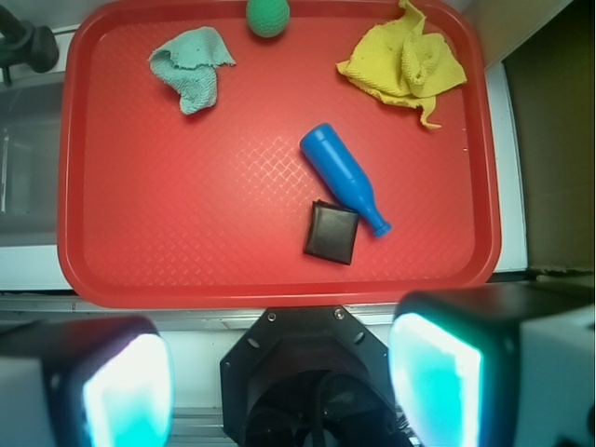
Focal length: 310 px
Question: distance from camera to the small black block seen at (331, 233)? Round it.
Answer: 0.27 meters

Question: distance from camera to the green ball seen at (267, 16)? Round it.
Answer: 0.27 meters

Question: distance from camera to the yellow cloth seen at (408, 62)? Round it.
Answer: 0.27 meters

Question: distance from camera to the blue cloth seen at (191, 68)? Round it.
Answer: 0.26 meters

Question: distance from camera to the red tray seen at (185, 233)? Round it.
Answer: 0.28 meters

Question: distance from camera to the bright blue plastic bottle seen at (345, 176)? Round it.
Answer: 0.26 meters

